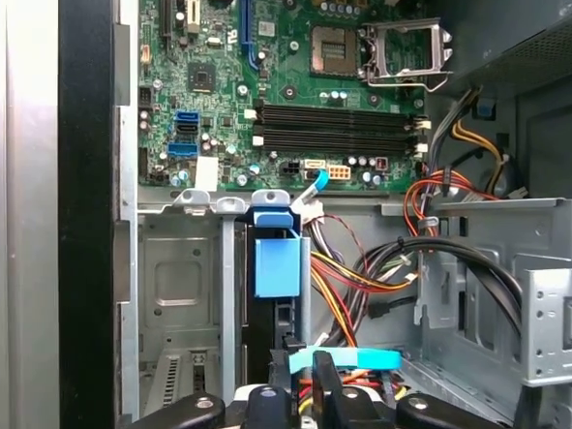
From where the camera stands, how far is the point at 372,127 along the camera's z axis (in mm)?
327

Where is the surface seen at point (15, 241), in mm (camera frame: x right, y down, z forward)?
(-208, 21, 287)

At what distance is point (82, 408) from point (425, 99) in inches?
13.43

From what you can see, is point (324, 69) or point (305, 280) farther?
point (324, 69)

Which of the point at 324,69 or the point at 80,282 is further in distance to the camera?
the point at 324,69

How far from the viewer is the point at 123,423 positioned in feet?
0.479

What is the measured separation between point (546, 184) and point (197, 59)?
322 mm

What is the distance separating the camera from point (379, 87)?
1.096 feet

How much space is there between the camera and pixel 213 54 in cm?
30.3

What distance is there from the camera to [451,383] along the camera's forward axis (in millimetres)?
294

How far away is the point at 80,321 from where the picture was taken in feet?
0.451

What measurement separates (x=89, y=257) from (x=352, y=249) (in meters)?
0.243

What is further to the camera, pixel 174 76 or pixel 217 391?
pixel 174 76

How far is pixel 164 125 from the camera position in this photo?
0.293 m

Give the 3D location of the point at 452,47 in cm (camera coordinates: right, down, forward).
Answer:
(13.9, -13.9, 32.0)

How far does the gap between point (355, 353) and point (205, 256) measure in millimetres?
179

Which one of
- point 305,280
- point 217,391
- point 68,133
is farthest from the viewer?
point 217,391

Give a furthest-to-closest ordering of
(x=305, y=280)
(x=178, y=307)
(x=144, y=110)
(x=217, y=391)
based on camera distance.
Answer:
1. (x=178, y=307)
2. (x=144, y=110)
3. (x=217, y=391)
4. (x=305, y=280)

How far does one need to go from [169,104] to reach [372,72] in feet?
0.559

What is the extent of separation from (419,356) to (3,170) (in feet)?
1.253

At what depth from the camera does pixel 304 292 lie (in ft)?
0.592

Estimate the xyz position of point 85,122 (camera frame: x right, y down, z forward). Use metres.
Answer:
(-0.073, -0.034, 0.138)

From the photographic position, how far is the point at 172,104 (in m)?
0.293
